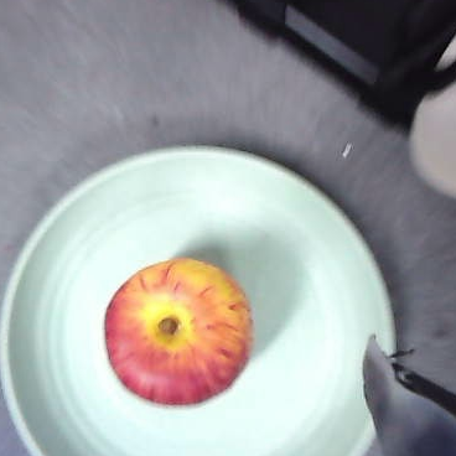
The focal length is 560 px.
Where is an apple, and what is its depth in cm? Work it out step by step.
Pixel: (179, 319)
Endpoints: (105, 331), (252, 331)
Size in the image = 252 - 105 = 147 px
Physical size ~ 6.5 cm
Distance from the camera = focal length * physical size / size in the image = 560 * 6.5 / 147 = 24.8 cm
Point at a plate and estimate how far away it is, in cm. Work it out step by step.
Pixel: (255, 455)
Endpoints: (0, 330), (363, 352)
Size in the image = sqrt((363 - 0)**2 + (352 - 330)**2) = 364 px
Physical size ~ 18.8 cm
Distance from the camera = focal length * physical size / size in the image = 560 * 18.8 / 364 = 28.9 cm
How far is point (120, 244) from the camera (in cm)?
30.6
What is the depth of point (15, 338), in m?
0.29
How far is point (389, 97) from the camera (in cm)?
28.3
